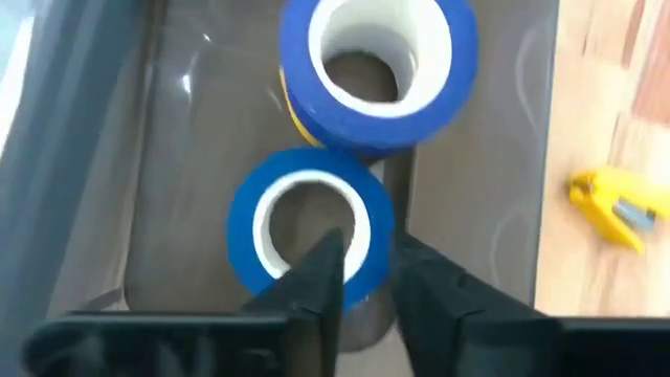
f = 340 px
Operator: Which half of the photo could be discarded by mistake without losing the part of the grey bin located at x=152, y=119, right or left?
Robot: right
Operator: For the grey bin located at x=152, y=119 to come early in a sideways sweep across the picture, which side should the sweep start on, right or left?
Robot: left
